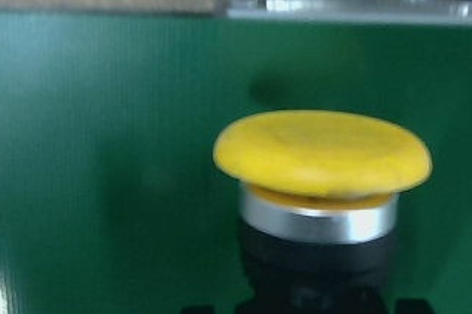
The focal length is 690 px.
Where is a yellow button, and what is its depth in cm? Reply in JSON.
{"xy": [316, 154], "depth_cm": 13.4}
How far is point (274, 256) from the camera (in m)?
0.138
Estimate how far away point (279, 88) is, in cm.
15.3
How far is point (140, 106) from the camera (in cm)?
15.2
